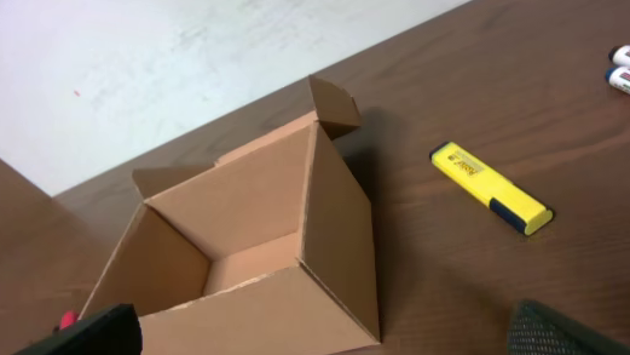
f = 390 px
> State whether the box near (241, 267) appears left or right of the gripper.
Left
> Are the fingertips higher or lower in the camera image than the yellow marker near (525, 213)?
Lower
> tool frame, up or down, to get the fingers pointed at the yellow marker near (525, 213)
Down
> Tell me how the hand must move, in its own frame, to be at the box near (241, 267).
0.079 m left / 0.163 m down / 0.250 m forward
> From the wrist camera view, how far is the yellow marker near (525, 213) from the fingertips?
0.204 m
